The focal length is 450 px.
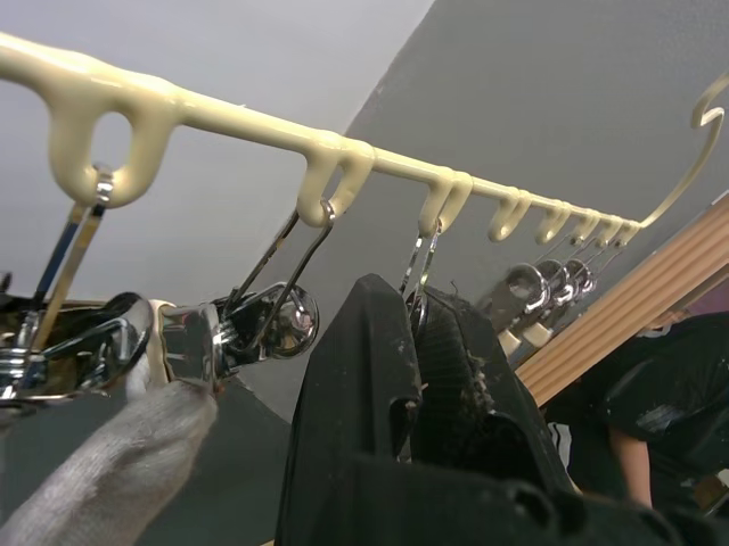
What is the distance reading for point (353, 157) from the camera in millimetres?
103

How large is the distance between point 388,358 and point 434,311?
0.020 m

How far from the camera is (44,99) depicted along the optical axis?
0.069m

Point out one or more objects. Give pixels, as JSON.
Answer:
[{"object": "person", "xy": [644, 421]}, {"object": "silver clip", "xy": [420, 267]}]

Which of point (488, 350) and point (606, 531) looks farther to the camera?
point (488, 350)

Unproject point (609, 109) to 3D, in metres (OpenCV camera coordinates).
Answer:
(0.327, -0.215, 0.589)

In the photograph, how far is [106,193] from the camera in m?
0.085

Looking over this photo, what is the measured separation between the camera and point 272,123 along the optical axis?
3.53 inches

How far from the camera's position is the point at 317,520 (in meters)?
0.055

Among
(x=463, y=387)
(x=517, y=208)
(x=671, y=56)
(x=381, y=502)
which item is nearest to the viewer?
(x=381, y=502)

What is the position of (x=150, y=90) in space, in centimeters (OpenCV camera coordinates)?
(-3.6, -3.1, 7.6)

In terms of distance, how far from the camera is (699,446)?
954 mm

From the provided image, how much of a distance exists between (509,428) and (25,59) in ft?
0.292

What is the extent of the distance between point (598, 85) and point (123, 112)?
0.670 m

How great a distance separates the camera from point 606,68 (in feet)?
1.917

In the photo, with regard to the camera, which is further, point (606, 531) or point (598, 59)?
point (598, 59)

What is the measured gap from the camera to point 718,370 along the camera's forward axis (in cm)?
93.7

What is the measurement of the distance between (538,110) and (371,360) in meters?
0.695
